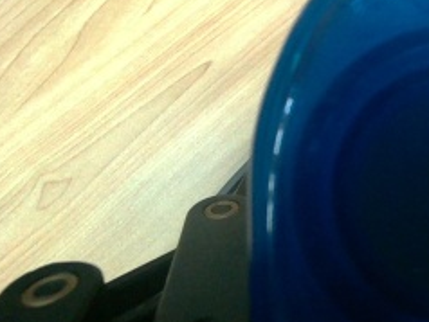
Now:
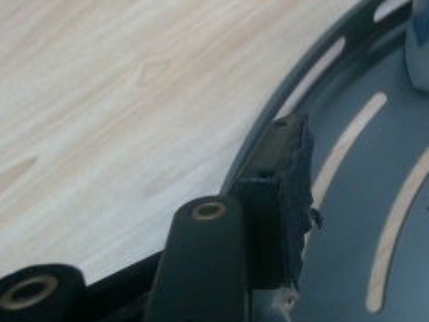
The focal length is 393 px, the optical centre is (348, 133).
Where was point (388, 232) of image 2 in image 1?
out of view
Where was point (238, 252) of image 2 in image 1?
on the gripper
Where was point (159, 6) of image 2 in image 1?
[56, 109]
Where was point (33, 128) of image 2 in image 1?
out of view
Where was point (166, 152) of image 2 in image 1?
hidden
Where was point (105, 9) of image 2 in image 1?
out of view
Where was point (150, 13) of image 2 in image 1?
[46, 118]
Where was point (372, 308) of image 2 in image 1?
out of view
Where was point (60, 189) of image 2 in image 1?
out of view
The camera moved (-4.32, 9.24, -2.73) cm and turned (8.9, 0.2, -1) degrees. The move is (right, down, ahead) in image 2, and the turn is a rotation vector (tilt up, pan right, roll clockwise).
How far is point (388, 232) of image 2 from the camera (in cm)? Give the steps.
Same point in image 1: out of view, so can't triangulate
Estimated depth ≈ 18.8 cm
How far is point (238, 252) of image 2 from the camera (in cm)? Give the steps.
Same point in image 1: it moves with the camera, so can't triangulate
Estimated depth ≈ 6.1 cm
